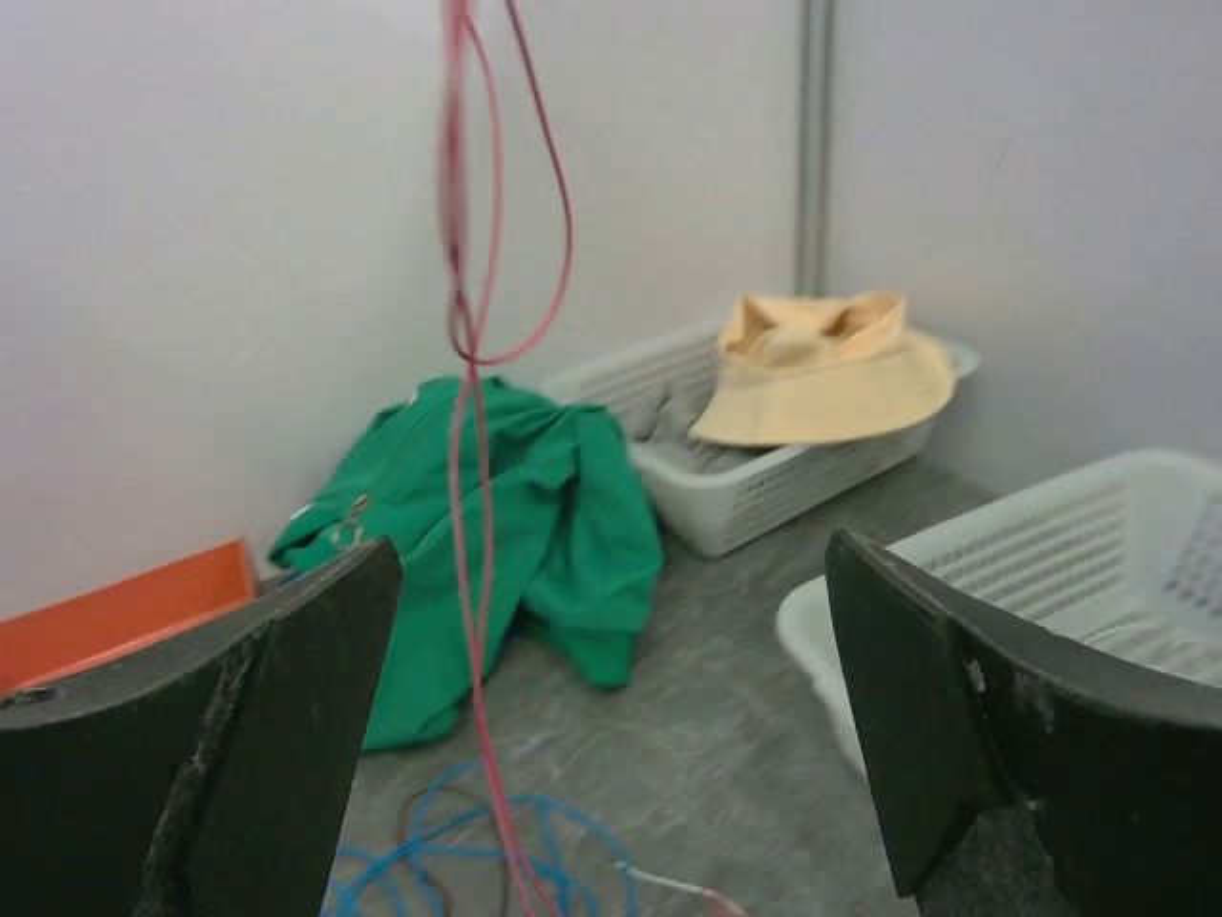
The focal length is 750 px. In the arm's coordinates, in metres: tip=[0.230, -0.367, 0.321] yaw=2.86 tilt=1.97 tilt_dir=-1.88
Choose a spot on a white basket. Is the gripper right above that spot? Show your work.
White basket: pixel (718, 511)
Where the gripper would land: below the picture
Error right in the picture ≈ 0.064 m
Error up in the picture ≈ 0.371 m
Picture right, in the arm's axes = (cos(yaw), sin(yaw)) = (cos(2.86), sin(2.86)) = (-0.961, 0.278)
Picture up, in the arm's axes = (-sin(yaw), cos(yaw)) = (-0.278, -0.961)
Move = error right · picture right + error up · picture up = 0.064 · (-0.961, 0.278) + 0.371 · (-0.278, -0.961) = (-0.165, -0.339) m
New position = tip + move = (0.230, -0.367) + (-0.165, -0.339) = (0.065, -0.706) m
Length of the move = √((-0.165)² + (-0.339)²) = 0.377 m
Lined up (within 0.02 m)? 0.377 ≥ 0.02, so no
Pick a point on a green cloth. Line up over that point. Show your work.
Green cloth: pixel (579, 553)
Where the gripper would land: below the picture
Error right in the picture ≈ -0.042 m
Error up in the picture ≈ 0.337 m
Picture right, in the arm's axes = (cos(yaw), sin(yaw)) = (cos(2.86), sin(2.86)) = (-0.961, 0.278)
Picture up, in the arm's axes = (-sin(yaw), cos(yaw)) = (-0.278, -0.961)
Move = error right · picture right + error up · picture up = -0.042 · (-0.961, 0.278) + 0.337 · (-0.278, -0.961) = (-0.053, -0.336) m
New position = tip + move = (0.230, -0.367) + (-0.053, -0.336) = (0.177, -0.703) m
Length of the move = √((-0.053)² + (-0.336)²) = 0.340 m
Lined up to begin with (within 0.02 m)? 0.340 ≥ 0.02, so no
